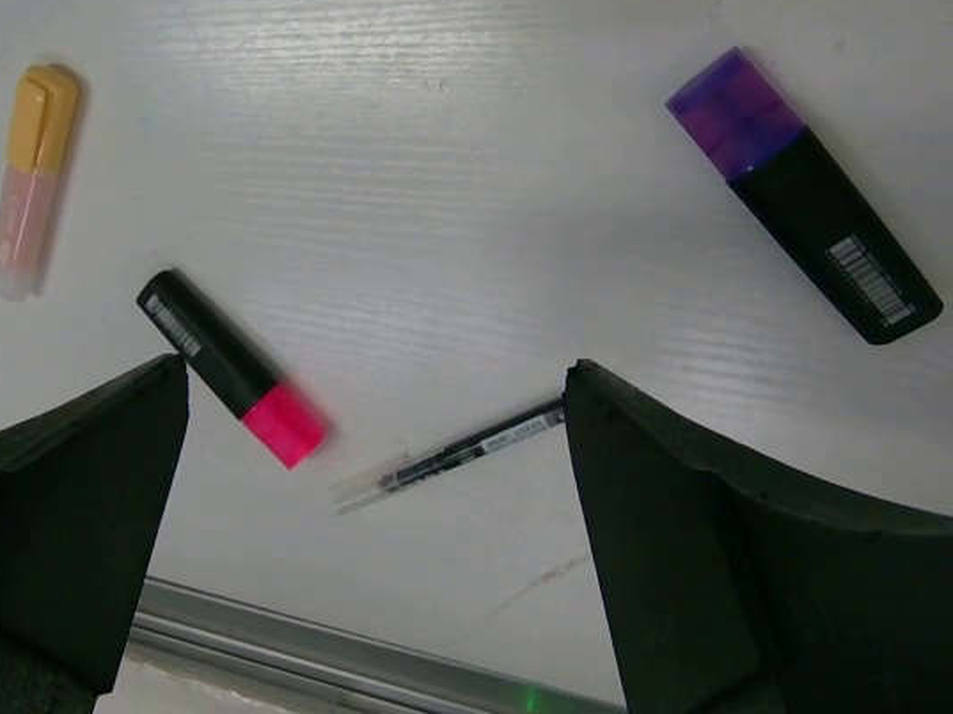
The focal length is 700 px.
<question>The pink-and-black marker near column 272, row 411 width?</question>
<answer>I'd estimate 2.5 centimetres.</answer>
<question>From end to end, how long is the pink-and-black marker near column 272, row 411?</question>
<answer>Around 10.5 centimetres long.</answer>
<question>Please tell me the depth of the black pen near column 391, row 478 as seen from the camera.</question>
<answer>Estimated at 31.3 centimetres.</answer>
